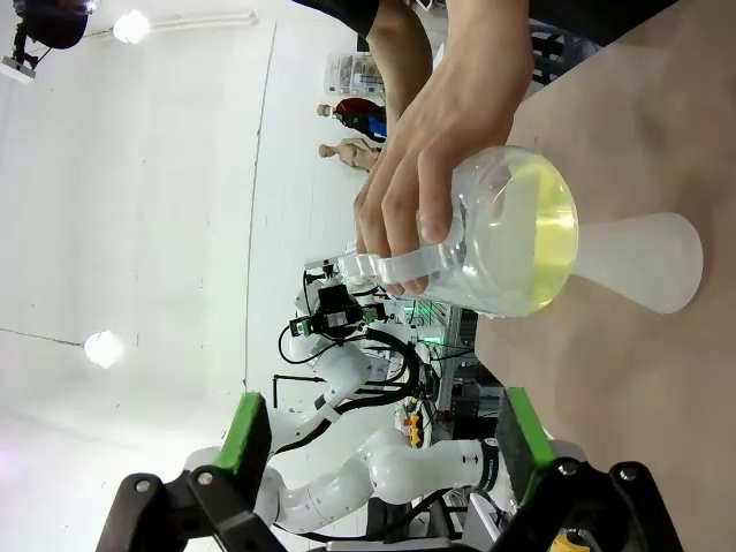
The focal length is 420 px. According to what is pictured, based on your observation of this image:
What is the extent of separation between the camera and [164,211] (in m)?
4.505

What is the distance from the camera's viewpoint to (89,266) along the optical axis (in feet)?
14.469

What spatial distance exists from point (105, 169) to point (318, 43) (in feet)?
10.043

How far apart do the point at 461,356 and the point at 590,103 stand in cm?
150.9

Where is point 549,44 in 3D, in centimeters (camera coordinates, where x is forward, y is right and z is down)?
(205.9, 108.1, -139.0)

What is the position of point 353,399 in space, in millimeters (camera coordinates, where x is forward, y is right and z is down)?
(827, -31, 252)

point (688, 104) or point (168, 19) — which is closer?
point (688, 104)

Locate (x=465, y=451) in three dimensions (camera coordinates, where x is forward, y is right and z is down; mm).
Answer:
(834, 212, 380)

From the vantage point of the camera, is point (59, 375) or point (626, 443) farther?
point (59, 375)

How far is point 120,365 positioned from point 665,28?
18.702 feet

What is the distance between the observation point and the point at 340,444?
421.0cm

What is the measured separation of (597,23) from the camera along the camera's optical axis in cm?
44.0

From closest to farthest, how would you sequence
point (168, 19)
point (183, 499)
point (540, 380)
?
1. point (183, 499)
2. point (540, 380)
3. point (168, 19)

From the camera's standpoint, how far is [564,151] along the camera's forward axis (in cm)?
61.5

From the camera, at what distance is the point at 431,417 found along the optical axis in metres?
1.929

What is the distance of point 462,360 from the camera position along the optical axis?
1.901 meters

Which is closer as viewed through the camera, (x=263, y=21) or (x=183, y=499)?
(x=183, y=499)

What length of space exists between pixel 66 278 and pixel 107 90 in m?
2.458

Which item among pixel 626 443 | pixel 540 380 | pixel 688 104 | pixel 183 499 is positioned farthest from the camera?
pixel 540 380

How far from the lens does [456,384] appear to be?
7.054 ft

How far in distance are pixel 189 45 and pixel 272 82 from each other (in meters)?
1.262

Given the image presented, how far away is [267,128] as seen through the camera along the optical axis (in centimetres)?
457.7

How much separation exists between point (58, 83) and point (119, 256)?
2.643 m
